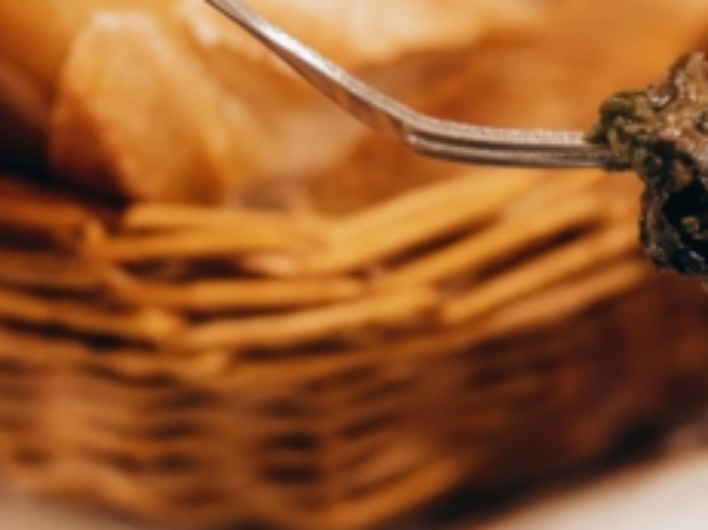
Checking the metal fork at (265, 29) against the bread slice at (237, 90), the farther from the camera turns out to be the bread slice.
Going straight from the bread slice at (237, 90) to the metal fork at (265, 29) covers 4.9 centimeters.
